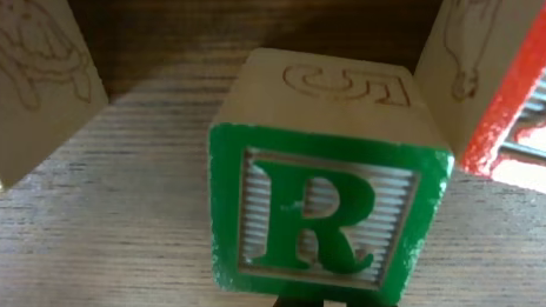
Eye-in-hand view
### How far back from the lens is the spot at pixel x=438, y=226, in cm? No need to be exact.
~9 cm

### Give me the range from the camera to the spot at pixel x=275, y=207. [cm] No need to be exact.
~5 cm

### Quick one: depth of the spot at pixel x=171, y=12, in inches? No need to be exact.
~3 in

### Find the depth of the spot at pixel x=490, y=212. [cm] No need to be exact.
~9 cm

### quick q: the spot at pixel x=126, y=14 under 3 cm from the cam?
no

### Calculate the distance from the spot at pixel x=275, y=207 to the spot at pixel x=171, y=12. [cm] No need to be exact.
~4 cm

